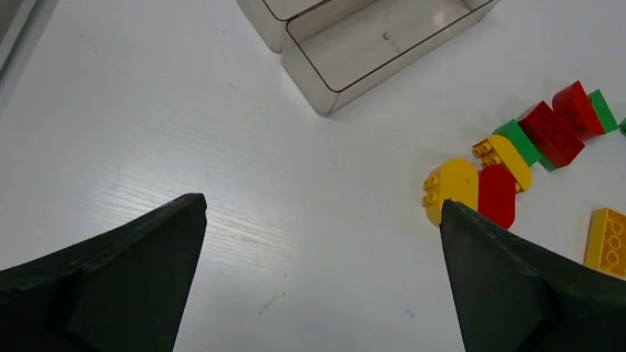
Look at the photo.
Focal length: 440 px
Would it be false to say the red lego at <561, 146> is to the left of the yellow lego at <452, 182> from the camera's view?
Yes.
Viewed in portrait after a clockwise quarter-turn, does the red lego at <561, 146> lie toward the top or bottom?
Bottom.
To push the yellow lego at <452, 182> off the nearer of the photo's left and right edges, which side of it do I poke, left or right?
Left.
